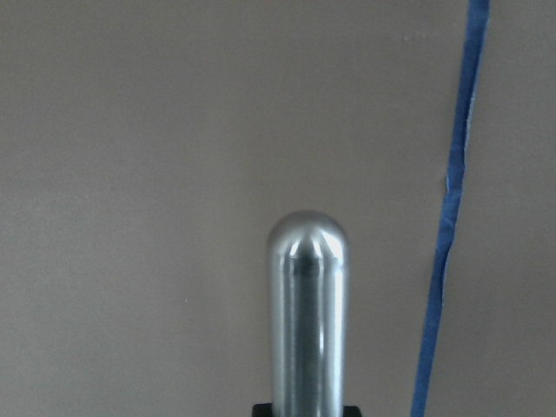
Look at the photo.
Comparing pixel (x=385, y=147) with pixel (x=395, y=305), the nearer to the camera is pixel (x=385, y=147).
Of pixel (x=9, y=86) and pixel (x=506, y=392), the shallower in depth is pixel (x=9, y=86).
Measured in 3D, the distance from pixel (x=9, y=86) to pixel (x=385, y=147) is 0.205 m.
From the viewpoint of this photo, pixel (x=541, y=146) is 0.211 m away.
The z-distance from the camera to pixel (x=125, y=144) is 0.226 m.
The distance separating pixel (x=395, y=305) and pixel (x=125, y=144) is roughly 0.192 m.
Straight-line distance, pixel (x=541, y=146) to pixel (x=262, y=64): 0.151 m.
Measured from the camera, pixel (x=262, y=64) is 0.203 m away.
